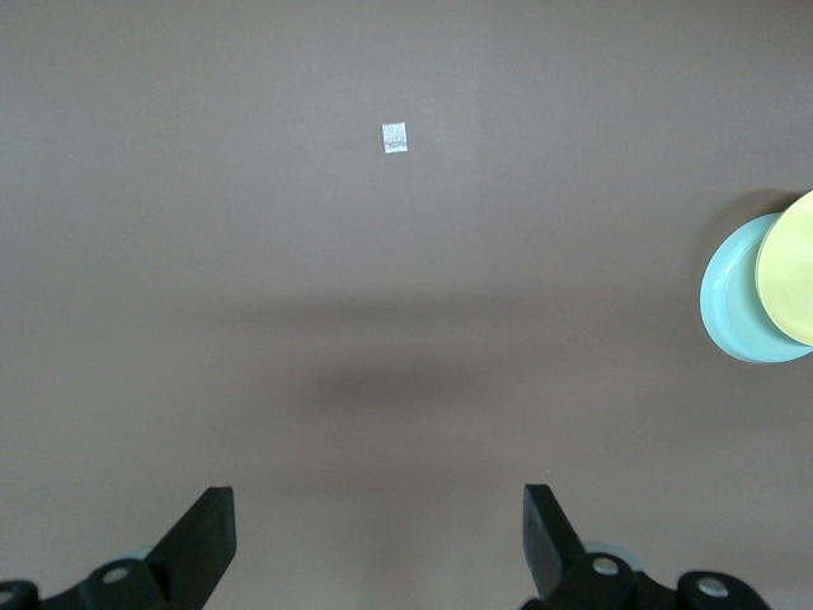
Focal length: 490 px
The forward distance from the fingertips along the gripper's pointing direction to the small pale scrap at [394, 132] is 37.8 cm.
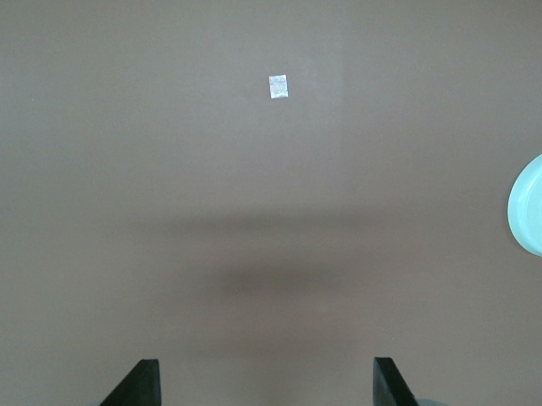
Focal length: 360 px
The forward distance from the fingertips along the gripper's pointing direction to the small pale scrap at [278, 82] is 36.5 cm.
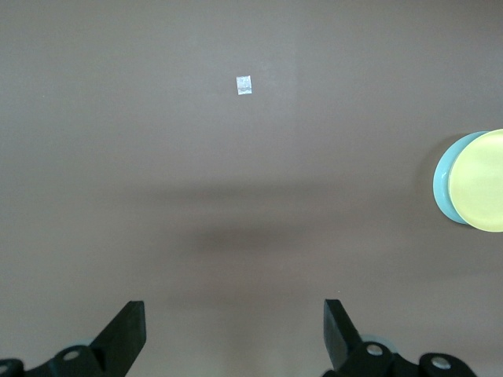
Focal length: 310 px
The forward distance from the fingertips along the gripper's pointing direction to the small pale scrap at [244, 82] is 37.8 cm.
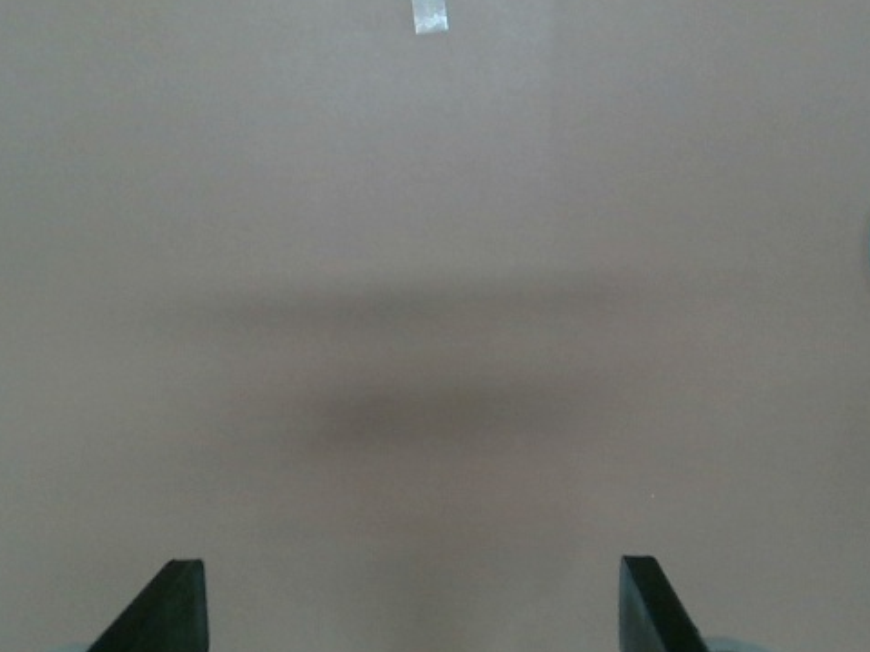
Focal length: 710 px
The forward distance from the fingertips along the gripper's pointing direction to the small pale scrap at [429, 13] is 37.4 cm.
